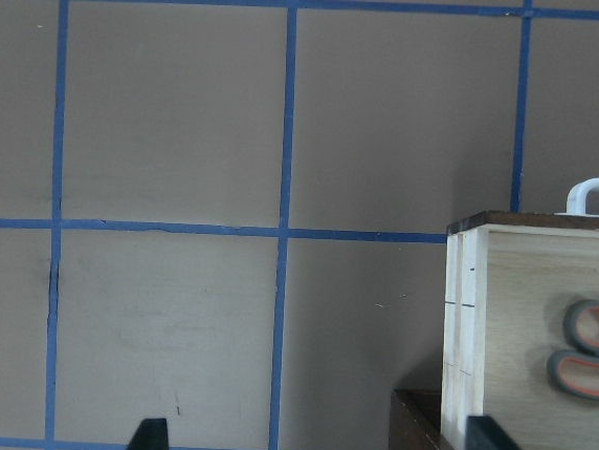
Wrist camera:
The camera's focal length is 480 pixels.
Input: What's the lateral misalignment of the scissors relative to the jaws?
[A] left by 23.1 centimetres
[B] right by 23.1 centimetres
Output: [B]
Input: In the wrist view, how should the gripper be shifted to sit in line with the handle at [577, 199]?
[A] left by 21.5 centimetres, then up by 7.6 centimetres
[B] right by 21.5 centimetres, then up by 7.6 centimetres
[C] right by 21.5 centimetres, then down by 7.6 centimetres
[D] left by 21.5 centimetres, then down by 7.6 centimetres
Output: [B]
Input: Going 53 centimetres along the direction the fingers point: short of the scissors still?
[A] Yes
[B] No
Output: [B]
